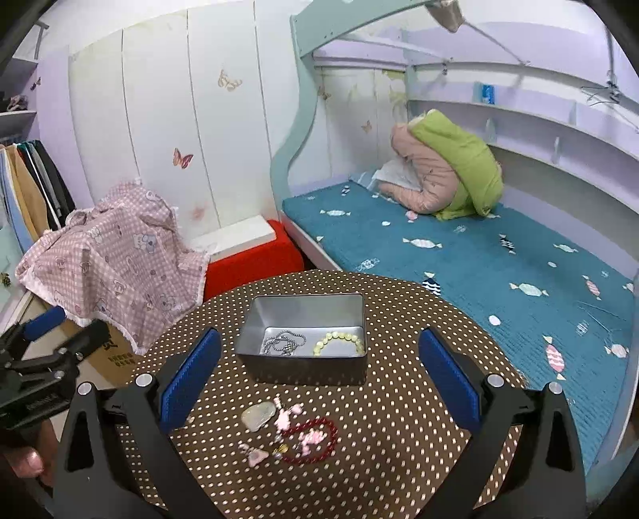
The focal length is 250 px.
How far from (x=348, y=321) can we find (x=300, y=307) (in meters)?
0.070

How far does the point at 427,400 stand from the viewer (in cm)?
23.3

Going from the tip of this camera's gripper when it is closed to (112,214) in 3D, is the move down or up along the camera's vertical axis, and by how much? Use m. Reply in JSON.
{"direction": "up", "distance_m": 0.212}

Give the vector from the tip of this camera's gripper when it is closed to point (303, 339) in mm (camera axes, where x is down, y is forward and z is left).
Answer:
(75, 206, 23)

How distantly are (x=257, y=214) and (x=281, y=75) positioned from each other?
2.985 ft

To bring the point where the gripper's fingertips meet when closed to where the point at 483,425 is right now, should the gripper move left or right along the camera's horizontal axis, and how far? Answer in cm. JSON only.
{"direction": "right", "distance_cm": 4.3}

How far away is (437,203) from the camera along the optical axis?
1114mm

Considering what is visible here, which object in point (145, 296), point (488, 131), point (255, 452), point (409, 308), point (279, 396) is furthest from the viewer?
point (488, 131)

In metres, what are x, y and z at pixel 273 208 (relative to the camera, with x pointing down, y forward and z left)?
(-0.336, 1.567, 0.297)

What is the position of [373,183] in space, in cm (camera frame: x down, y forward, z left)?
(-49.3, 151.4, -35.2)

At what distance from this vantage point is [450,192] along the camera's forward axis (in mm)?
1062

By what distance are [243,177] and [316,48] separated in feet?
2.876

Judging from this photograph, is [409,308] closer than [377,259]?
Yes

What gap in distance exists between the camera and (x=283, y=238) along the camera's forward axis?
1350 millimetres

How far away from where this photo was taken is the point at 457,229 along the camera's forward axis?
1061mm

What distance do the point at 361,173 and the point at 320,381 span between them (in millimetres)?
1656

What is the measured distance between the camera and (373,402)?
245 mm

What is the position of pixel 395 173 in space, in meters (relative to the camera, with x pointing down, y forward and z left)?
(-0.498, 1.323, -0.444)

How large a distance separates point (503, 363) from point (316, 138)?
1.543 metres

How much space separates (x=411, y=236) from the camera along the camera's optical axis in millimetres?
1060

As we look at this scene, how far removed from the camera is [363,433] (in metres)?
0.215

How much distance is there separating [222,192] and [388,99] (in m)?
1.360

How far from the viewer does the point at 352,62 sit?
4.056 feet

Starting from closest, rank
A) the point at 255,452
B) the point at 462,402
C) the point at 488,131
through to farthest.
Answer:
the point at 462,402, the point at 255,452, the point at 488,131

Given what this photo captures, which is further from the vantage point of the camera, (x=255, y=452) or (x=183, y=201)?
(x=183, y=201)

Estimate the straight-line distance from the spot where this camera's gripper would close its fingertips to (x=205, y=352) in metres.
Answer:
0.062

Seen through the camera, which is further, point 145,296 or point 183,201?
point 183,201
